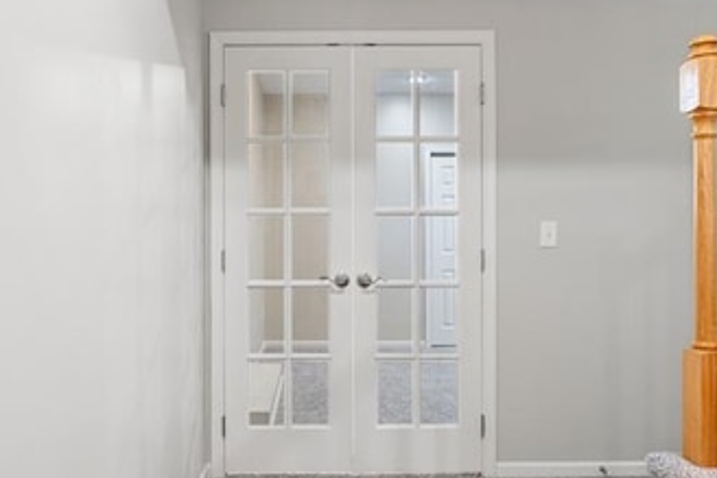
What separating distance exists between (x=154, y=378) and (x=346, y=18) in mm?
1910

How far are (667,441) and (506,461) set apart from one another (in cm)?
75

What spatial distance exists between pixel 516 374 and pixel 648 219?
93cm

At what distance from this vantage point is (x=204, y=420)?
2987 mm

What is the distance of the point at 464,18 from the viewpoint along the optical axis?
10.4 feet

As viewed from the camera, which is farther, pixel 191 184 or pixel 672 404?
pixel 672 404

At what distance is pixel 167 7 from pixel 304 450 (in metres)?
2.00

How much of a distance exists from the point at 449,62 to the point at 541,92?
446mm

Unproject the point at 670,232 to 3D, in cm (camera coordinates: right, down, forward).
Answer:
(142, -3, 324)

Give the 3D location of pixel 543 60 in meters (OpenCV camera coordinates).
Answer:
(0.83, -0.82, 3.19)

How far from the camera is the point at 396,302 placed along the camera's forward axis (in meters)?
3.15

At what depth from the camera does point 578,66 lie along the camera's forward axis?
10.5 ft

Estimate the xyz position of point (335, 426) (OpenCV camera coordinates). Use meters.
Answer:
(-0.12, 0.88, 3.09)

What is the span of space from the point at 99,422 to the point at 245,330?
1.63 meters

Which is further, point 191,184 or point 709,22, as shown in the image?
point 709,22

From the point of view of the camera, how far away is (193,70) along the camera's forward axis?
276 cm

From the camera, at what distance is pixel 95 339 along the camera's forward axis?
4.62ft

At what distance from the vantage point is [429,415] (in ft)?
10.4

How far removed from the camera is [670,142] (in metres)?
3.24

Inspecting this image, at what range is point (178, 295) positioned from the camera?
244 centimetres
